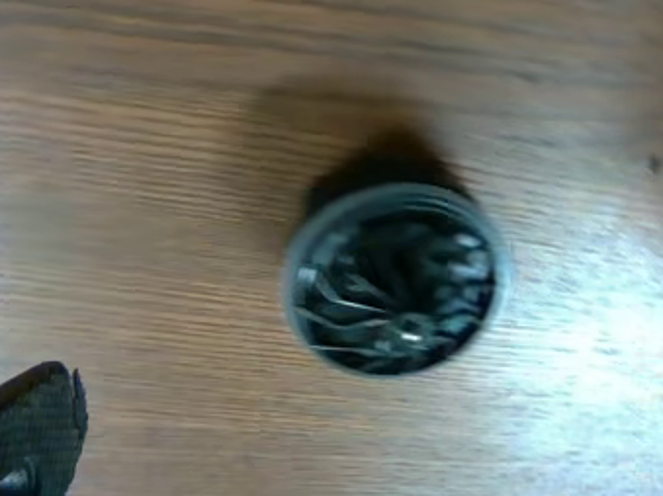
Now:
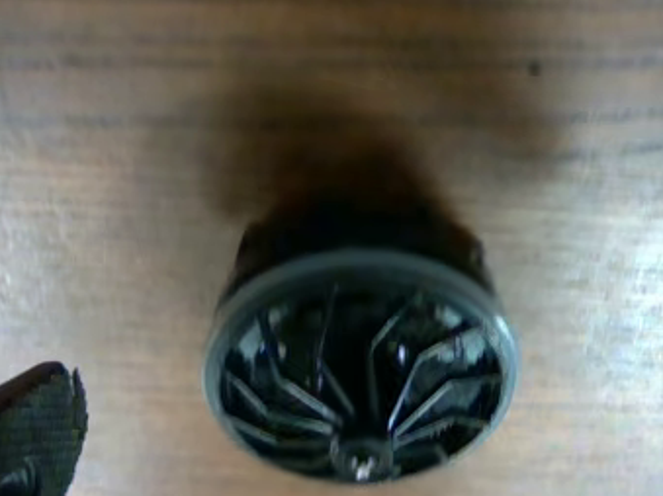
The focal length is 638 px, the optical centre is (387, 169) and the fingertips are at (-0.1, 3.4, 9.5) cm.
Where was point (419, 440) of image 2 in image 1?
[444, 332]
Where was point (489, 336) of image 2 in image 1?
[493, 257]
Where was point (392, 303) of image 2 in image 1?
[430, 223]
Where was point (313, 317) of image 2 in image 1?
[379, 231]
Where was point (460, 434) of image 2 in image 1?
[469, 330]
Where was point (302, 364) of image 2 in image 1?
[369, 265]
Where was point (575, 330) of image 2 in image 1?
[538, 280]
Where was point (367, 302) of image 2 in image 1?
[414, 221]
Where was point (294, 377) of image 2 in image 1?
[364, 274]
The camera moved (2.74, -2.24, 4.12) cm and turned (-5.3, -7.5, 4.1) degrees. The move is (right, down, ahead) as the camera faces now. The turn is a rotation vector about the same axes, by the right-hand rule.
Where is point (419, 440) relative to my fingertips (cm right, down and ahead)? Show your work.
In image 1: (444, 332)
Lens distortion: small
Corrected for the turn = (444, 332) rotated by (5.3, 7.5, -4.1) degrees = (537, 266)
Parallax in y = 266 - 440 = -174 px
Pixels from centre = 266 - 169 = 97 px
Depth = (focal length * move down - pixels from centre * move ahead) / parallax = (638 * (-2.24) - 97 * 4.12) / (-174) = (-1429.12 - 399.64) / (-174) = -1828.76 / (-174) = 10.5 cm
Right of the camera = (x - centre x) * depth / focal length = (419 - 387) * 10.5 / 638 = 0.5 cm
Down from the camera = (y - centre y) * depth / focal length = (440 - 169) * 10.5 / 638 = 4.5 cm
From the fingertips = (right, down, depth) - fingertips = (0.5, 4.5, 10.5) - (-0.1, 3.4, 9.5) = (0.6, 1.1, 1.0) cm
Between the fingers? maybe
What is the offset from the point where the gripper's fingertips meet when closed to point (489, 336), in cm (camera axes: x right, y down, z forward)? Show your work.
In image 1: (493, 257)
Lens distortion: small
Corrected for the turn = (493, 257) rotated by (5.3, 7.5, -4.1) degrees = (584, 188)
Parallax in y = 188 - 336 = -148 px
Pixels from centre = 188 - 169 = 19 px
Depth = (focal length * move down - pixels from centre * move ahead) / parallax = (638 * (-2.24) - 19 * 4.12) / (-148) = (-1429.12 - 78.28) / (-148) = -1507.4 / (-148) = 10.2 cm
Right of the camera = (x - centre x) * depth / focal length = (489 - 387) * 10.2 / 638 = 1.6 cm
Down from the camera = (y - centre y) * depth / focal length = (336 - 169) * 10.2 / 638 = 2.7 cm
From the fingertips = (right, down, depth) - fingertips = (1.6, 2.7, 10.2) - (-0.1, 3.4, 9.5) = (1.7, -0.7, 0.7) cm
Between the fingers? maybe
